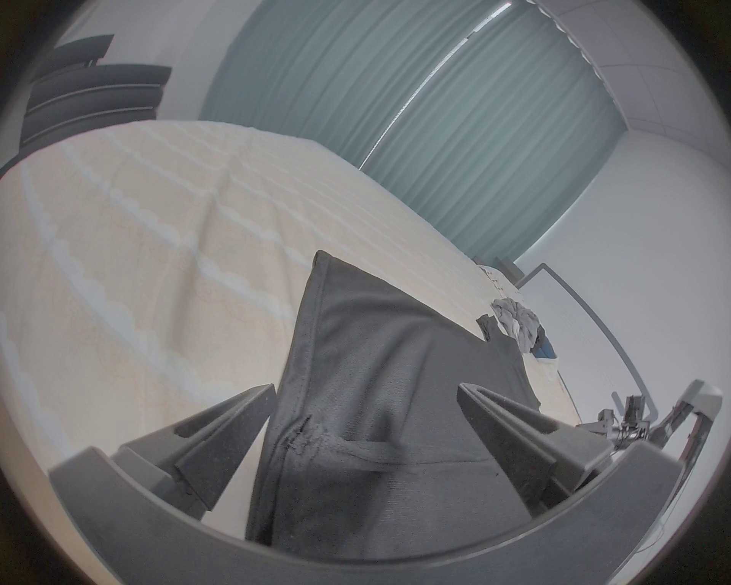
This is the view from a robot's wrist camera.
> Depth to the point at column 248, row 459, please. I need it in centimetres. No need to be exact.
Somewhere near 7 cm.
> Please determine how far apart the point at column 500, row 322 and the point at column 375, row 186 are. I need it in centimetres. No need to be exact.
86 cm
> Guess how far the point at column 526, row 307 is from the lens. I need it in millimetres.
Looks like 1098 mm.
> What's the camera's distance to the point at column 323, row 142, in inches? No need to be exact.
Maybe 50 in.
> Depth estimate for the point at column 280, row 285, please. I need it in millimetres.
That's 162 mm.
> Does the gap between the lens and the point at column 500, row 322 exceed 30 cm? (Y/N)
Y
